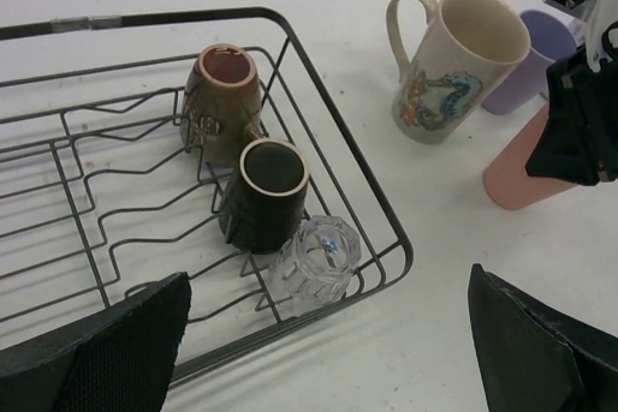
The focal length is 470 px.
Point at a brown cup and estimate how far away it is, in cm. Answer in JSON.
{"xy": [221, 96], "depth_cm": 34.2}
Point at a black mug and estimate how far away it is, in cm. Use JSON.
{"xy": [265, 195], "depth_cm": 31.8}
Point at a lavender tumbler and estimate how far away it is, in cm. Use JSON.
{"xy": [553, 42], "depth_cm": 52.5}
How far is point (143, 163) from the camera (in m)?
0.412
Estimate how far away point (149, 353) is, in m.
0.117
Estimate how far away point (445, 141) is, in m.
0.532
